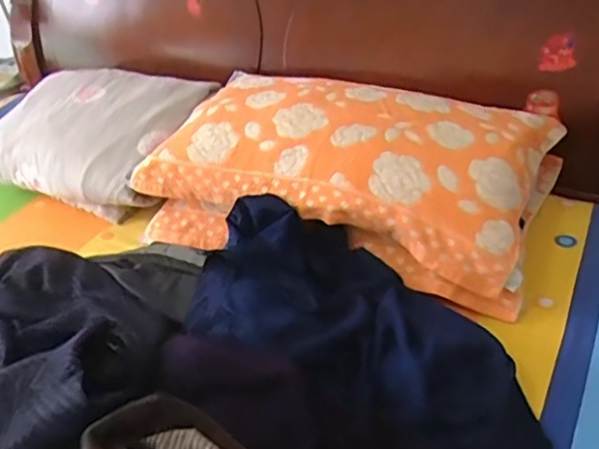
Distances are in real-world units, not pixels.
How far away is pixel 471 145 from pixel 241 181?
394 mm

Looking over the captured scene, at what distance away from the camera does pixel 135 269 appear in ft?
3.320

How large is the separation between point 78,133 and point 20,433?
0.711 meters

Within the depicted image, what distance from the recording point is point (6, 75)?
180.2 centimetres

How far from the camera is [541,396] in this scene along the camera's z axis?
862 millimetres

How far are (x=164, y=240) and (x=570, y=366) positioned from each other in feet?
2.468

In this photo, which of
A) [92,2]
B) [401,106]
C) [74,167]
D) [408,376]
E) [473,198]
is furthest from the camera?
[92,2]

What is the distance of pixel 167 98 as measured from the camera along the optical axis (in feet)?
4.498

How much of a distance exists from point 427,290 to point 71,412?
1.939 ft

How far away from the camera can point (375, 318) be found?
35.90 inches

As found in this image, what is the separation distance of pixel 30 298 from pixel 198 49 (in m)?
0.781

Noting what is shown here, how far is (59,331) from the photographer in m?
0.884

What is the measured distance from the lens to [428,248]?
95.4 centimetres

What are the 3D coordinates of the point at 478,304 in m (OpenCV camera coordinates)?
(0.287, 0.128, 0.976)

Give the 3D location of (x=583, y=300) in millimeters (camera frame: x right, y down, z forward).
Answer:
(476, 128, 1022)

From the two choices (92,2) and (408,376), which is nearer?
(408,376)

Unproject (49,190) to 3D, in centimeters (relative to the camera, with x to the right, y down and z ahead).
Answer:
(-52.9, -7.3, 128.8)

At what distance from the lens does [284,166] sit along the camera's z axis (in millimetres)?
1029

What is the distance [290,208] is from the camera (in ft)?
3.329

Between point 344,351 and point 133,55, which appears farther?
point 133,55

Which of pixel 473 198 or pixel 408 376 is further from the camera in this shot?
pixel 473 198

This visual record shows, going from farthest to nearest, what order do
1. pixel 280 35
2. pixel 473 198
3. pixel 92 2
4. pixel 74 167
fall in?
pixel 92 2, pixel 280 35, pixel 74 167, pixel 473 198

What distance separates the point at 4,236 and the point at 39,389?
690mm
